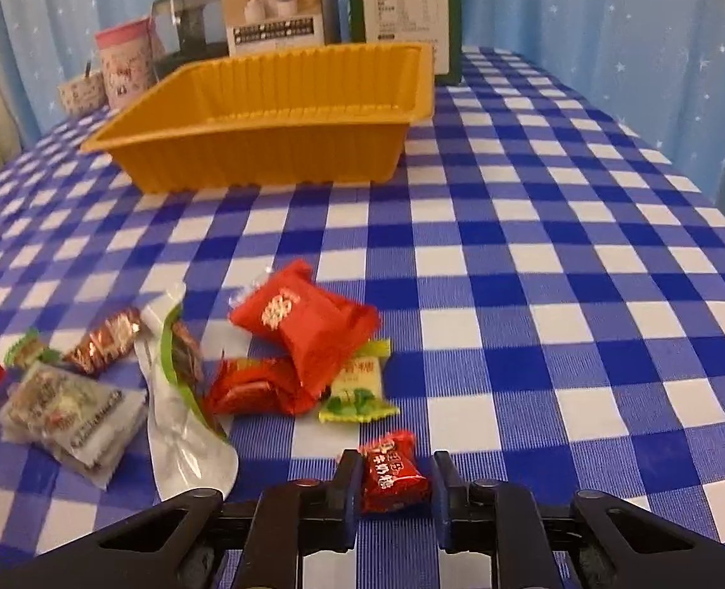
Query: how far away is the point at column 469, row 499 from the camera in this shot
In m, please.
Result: roughly 0.089m
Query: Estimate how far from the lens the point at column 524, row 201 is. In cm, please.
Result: roughly 31.3cm
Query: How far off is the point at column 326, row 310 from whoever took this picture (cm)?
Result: roughly 19.7cm
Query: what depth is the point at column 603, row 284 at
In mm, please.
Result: roughly 241mm
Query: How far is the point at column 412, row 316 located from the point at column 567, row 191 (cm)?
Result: roughly 17.8cm
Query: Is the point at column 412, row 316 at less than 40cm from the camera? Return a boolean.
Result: true
